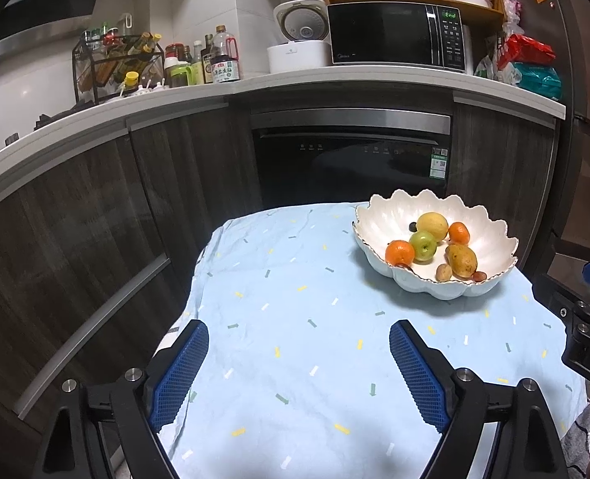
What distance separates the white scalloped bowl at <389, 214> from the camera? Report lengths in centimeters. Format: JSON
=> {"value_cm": 46.5}
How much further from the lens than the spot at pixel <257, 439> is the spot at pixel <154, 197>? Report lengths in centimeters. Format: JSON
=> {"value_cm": 34.9}
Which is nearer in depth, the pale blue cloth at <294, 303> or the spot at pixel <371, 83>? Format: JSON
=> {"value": "pale blue cloth at <294, 303>"}
